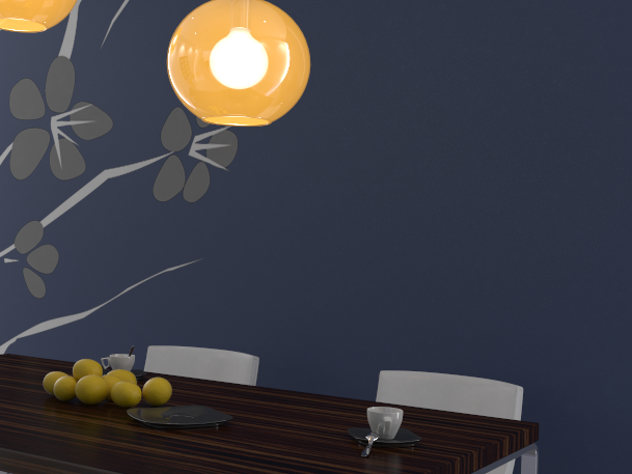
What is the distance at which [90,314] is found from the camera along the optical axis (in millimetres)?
4574

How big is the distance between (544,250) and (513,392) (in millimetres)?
640

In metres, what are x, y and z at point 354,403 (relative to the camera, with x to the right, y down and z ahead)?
(0.11, 0.47, 2.62)

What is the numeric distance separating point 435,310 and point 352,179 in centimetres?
65

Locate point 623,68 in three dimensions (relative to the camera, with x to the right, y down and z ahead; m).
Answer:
(1.09, -0.60, 3.31)

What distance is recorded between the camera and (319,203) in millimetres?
3923

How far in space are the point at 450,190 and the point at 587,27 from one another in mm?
779

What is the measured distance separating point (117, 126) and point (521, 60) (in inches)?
80.5

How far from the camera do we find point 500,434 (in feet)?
7.42

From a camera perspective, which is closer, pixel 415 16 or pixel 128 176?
pixel 415 16

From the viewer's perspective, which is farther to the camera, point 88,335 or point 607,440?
point 88,335

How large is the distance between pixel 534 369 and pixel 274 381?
45.2 inches

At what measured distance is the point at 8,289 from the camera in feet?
16.0

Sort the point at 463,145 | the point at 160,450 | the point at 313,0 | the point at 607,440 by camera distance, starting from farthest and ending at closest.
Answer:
1. the point at 313,0
2. the point at 463,145
3. the point at 607,440
4. the point at 160,450

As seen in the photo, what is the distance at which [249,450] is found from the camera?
1946mm

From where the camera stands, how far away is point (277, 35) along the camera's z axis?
215 centimetres

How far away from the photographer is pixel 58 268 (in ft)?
15.4

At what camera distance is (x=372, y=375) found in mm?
3767

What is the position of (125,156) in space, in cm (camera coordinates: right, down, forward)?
(-94, -40, 450)

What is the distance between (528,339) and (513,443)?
1226mm

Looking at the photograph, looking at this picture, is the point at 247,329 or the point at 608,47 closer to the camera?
the point at 608,47

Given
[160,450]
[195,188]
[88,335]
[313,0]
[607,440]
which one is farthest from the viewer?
[88,335]

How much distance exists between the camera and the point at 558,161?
11.2ft
